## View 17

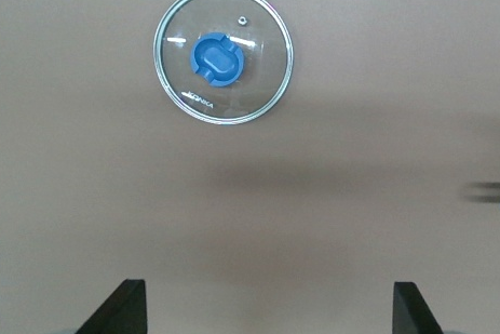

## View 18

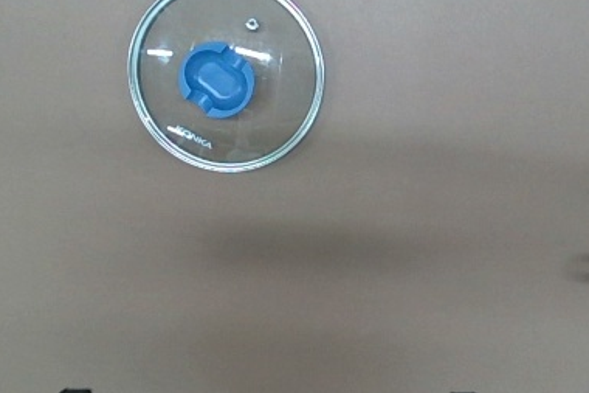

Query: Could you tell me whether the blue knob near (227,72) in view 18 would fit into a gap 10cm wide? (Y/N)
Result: Y
